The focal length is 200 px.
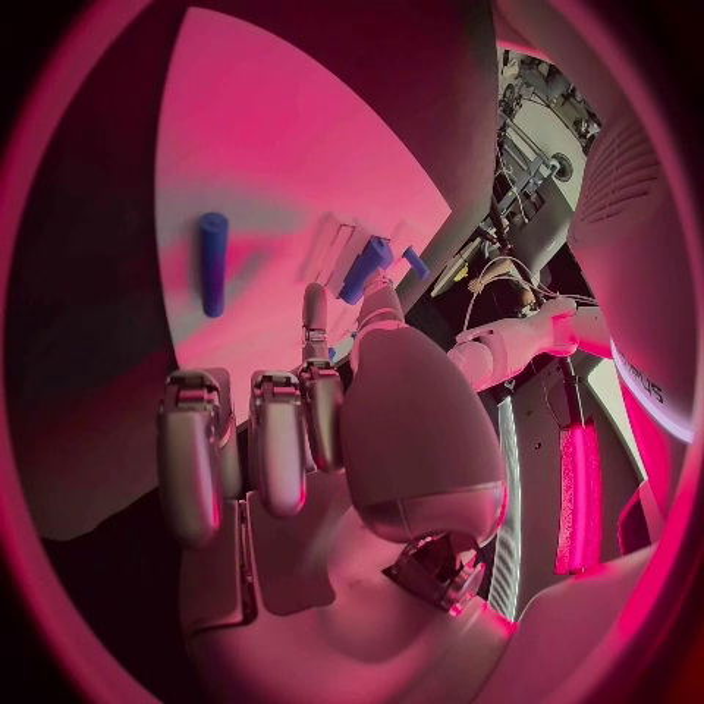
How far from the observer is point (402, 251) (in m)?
0.262

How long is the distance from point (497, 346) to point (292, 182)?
0.449 metres

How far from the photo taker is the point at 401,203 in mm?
175

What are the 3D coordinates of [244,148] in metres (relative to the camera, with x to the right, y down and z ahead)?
(-0.045, -0.072, 0.063)

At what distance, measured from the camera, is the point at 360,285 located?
0.181 meters

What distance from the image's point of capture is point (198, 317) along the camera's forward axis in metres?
0.110

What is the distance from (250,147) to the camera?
0.210ft

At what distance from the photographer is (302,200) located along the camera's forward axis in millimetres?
107

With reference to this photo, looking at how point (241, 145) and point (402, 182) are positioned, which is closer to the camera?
point (241, 145)

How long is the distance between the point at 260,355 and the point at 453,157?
295 mm

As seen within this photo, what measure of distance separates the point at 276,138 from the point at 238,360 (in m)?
0.159

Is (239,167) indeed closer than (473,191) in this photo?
Yes

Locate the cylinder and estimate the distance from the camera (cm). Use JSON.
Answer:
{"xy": [211, 263], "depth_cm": 7.8}

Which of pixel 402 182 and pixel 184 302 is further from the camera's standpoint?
pixel 402 182

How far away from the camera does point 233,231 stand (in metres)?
0.090

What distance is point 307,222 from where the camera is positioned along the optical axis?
0.123 m

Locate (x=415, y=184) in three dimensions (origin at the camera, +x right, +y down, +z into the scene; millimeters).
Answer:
(70, -136, 167)

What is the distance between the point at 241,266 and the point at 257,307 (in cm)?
4.2
